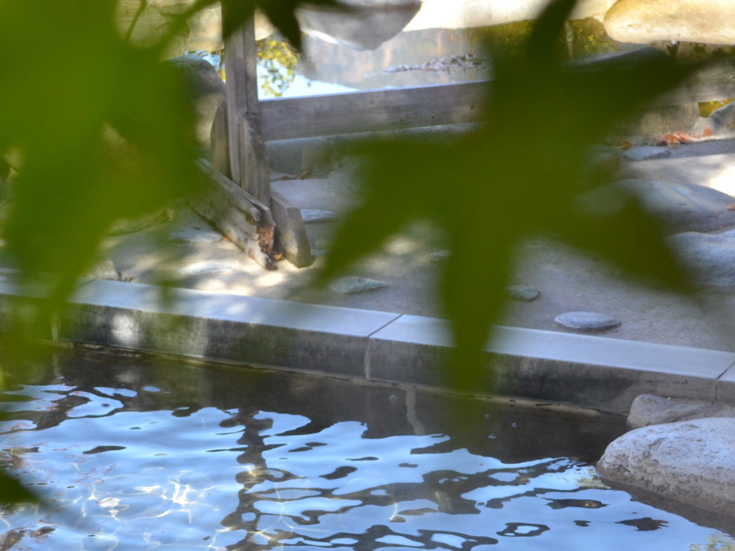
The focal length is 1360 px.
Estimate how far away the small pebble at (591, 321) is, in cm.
591.8
